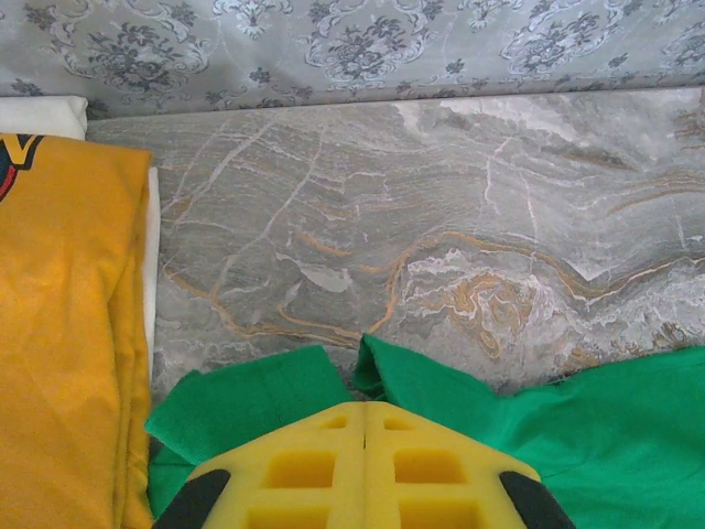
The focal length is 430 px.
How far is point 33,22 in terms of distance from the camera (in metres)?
0.178

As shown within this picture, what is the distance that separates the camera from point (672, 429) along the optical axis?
9.22 inches

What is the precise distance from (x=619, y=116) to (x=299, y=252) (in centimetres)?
23.7

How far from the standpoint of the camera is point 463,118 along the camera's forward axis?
27.0 cm

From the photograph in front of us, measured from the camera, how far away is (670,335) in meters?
0.264

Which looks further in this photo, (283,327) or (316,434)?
(283,327)

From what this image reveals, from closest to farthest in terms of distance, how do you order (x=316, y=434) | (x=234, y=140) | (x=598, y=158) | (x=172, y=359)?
(x=316, y=434) → (x=172, y=359) → (x=234, y=140) → (x=598, y=158)

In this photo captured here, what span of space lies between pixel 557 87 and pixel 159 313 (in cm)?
29.2

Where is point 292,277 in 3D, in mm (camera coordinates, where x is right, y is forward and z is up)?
(-35, 233, -6)

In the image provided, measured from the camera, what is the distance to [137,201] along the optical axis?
0.669 feet

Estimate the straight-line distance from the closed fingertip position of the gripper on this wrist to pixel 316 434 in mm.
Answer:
21

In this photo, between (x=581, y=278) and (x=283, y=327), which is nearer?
(x=283, y=327)

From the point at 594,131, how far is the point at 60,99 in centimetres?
31.7

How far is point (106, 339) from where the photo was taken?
0.584ft

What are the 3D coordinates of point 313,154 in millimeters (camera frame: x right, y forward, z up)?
(-26, 249, 64)

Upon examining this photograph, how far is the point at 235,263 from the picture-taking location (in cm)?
22.9

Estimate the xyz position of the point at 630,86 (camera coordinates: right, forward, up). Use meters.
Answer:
(0.200, 0.314, 0.131)

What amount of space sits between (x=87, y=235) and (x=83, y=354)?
5.1 cm

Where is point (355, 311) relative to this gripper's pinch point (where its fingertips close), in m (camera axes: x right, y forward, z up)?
(-0.003, 0.142, 0.010)

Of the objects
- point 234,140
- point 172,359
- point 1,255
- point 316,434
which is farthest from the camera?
point 234,140

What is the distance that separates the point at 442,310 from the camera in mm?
243

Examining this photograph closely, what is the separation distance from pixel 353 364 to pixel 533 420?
0.322 feet

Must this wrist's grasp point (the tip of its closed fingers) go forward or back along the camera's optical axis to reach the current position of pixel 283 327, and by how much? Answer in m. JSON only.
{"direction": "forward", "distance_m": 0.134}

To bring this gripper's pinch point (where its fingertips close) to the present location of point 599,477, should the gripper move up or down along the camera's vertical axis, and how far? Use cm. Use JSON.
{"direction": "down", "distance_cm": 7.8}

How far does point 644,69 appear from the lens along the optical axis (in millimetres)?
296

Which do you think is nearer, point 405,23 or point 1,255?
point 1,255

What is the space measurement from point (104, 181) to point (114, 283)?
5.0 centimetres
